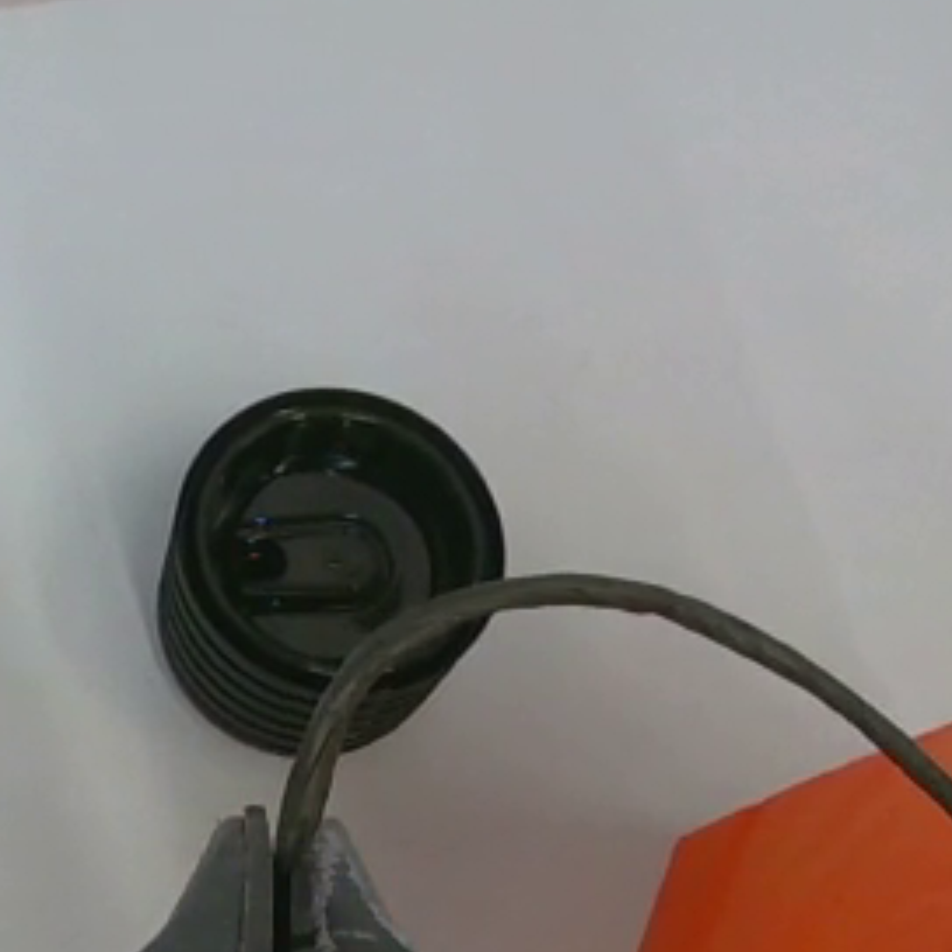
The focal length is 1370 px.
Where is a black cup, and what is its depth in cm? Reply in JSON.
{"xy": [337, 512], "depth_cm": 38.8}
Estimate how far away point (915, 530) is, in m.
0.483
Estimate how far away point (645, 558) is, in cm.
46.3
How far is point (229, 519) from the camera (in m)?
0.371
